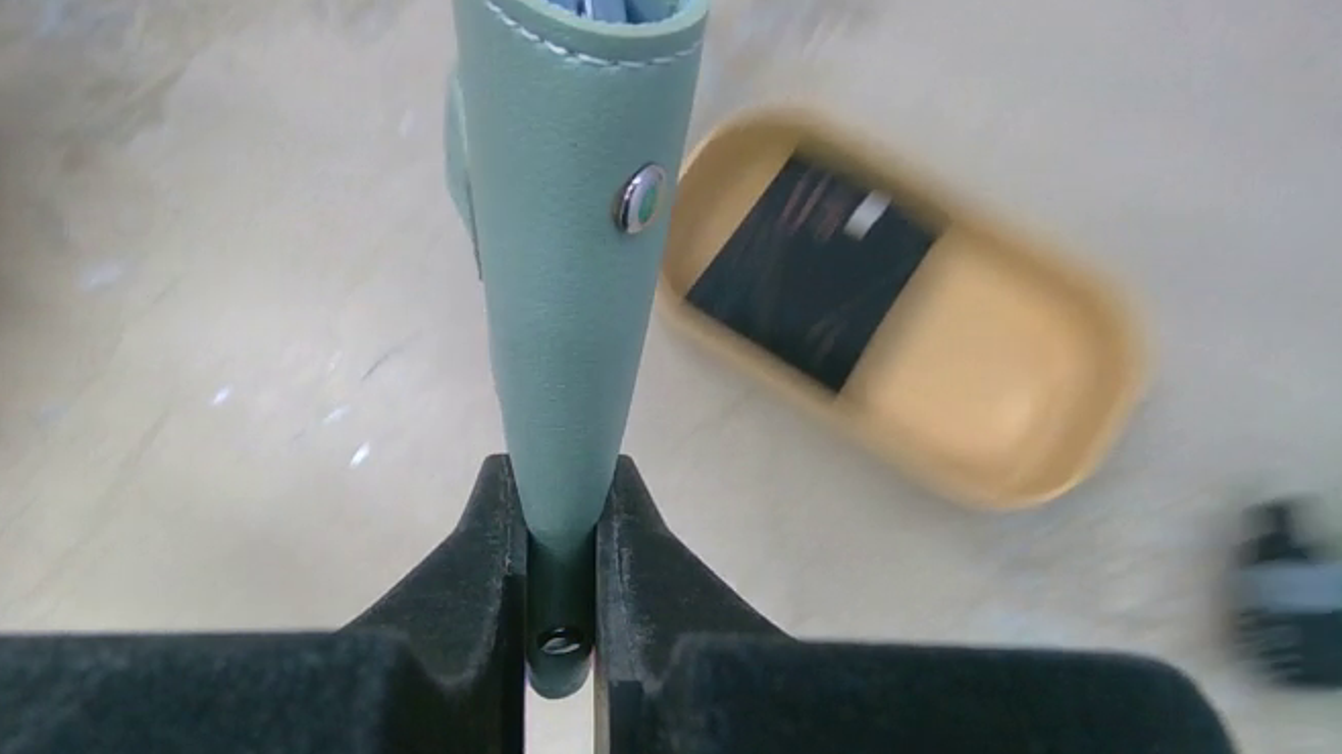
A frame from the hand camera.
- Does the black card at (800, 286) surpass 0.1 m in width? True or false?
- False.
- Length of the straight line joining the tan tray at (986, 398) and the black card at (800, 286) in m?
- Best guess: 0.094 m.
